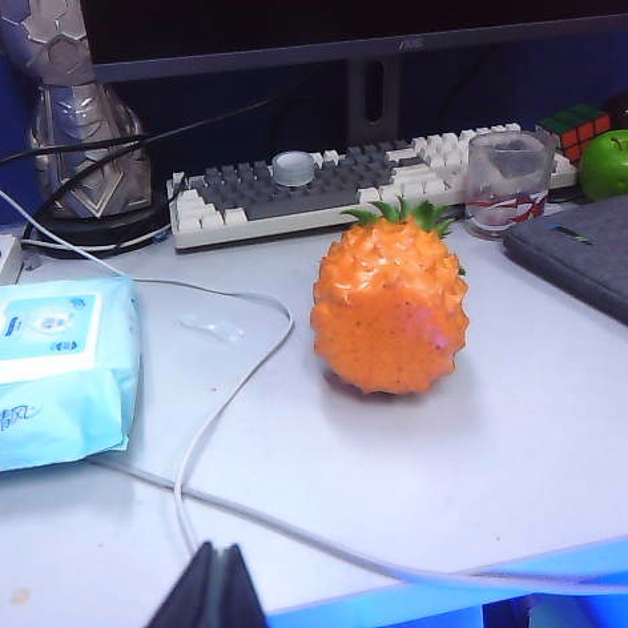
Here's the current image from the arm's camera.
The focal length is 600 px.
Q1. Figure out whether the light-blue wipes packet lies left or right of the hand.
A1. Left

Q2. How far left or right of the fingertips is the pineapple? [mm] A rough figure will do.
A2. 70 mm to the right

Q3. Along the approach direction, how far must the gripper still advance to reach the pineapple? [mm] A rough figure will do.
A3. About 237 mm

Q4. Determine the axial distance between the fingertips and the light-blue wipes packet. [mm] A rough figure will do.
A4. About 224 mm

